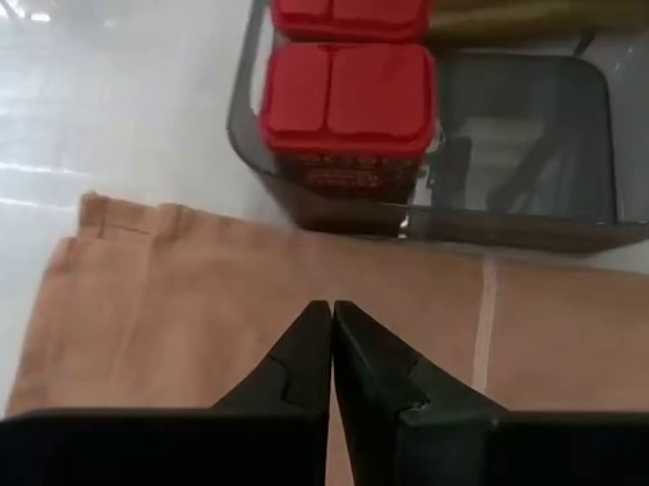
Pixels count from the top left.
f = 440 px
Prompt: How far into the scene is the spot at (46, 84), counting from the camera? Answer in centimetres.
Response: Approximately 28.6 cm.

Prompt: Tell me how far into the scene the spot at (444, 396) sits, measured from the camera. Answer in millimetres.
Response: Approximately 62 mm.

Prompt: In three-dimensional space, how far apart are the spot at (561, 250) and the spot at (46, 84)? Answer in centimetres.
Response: Approximately 33.5 cm.

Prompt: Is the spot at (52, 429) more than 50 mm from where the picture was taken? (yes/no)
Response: No.

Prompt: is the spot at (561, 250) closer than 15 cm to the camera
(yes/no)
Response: No.

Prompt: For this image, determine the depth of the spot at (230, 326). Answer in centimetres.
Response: Approximately 21.7 cm.

